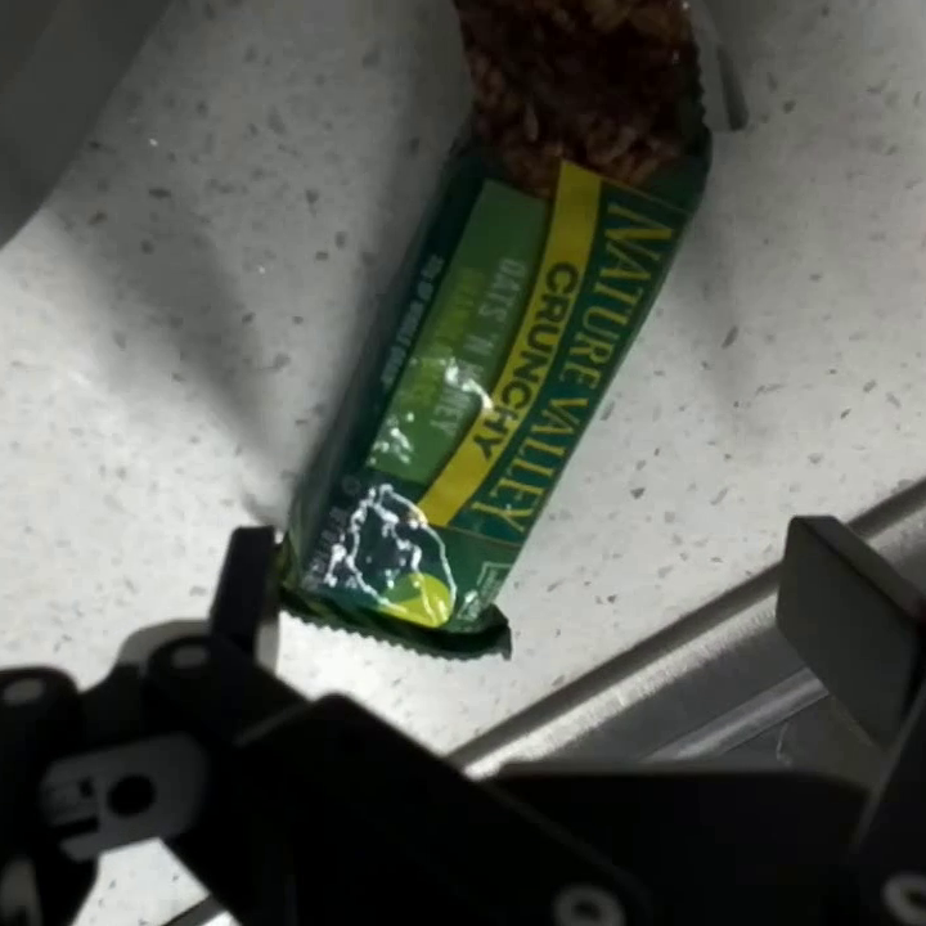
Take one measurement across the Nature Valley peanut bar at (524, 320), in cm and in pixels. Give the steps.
Physical size ≈ 4.2 cm
Edges: (398, 279), (624, 353)
Size in the image = √((624 − 398)² + (353 − 279)²) = 238 px
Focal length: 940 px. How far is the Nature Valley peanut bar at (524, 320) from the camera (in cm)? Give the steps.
Depth = focal length × physical size / size in the image = 940 × 4.2 / 238 = 16.6 cm
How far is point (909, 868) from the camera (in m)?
0.072
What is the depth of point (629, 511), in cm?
20.5
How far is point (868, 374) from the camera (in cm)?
19.9
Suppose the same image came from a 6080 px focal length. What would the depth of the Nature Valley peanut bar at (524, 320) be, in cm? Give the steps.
Depth = focal length × physical size / size in the image = 6080 × 4.2 / 238 = 107.3 cm
